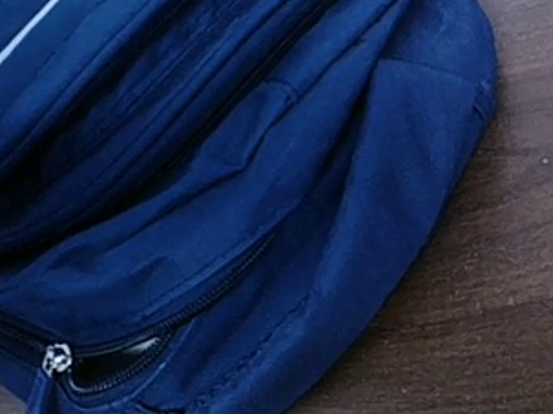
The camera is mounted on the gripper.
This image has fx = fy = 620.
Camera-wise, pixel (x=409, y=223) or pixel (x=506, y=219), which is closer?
Pixel (x=409, y=223)
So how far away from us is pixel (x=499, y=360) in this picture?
Roughly 7.7 inches
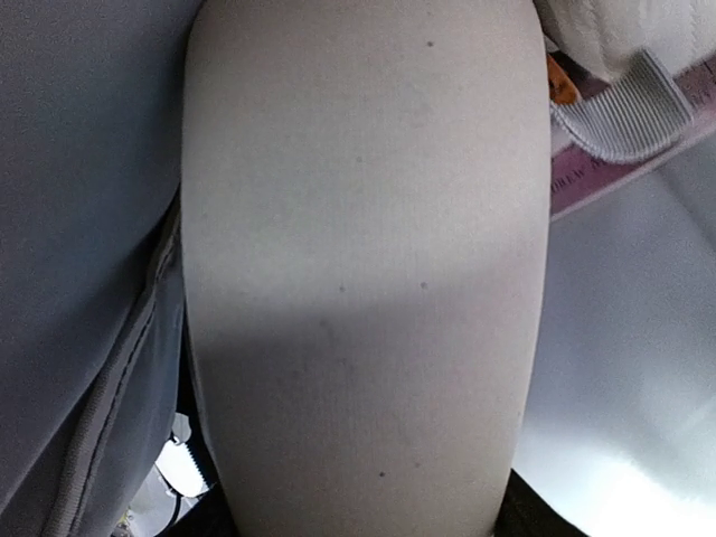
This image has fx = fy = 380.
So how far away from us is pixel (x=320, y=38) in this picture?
Roughly 2.1 inches
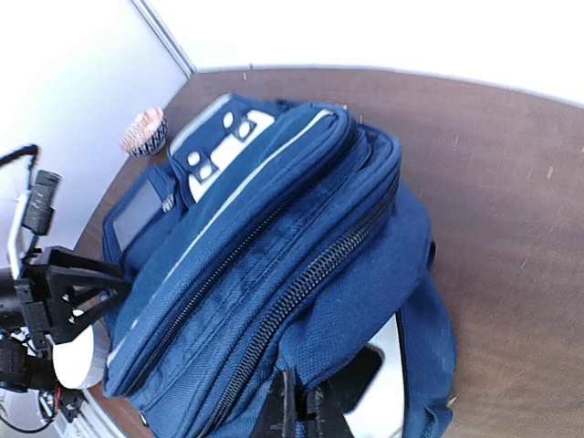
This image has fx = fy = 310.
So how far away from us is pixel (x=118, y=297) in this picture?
Roughly 9.6 inches
